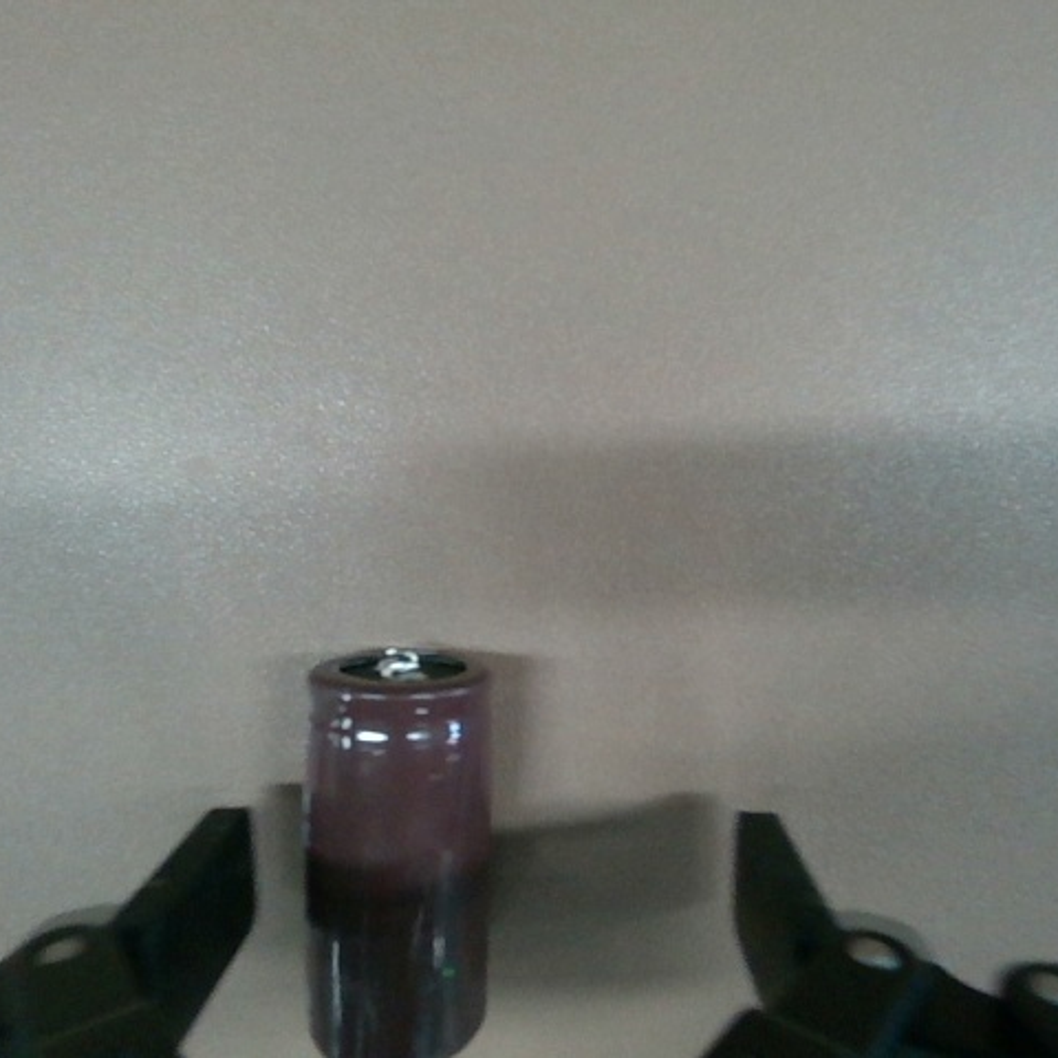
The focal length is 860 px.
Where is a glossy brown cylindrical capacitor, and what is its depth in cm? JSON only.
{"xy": [400, 721], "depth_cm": 13.0}
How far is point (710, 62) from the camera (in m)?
0.15
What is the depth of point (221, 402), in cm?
15.5
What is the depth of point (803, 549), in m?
0.15
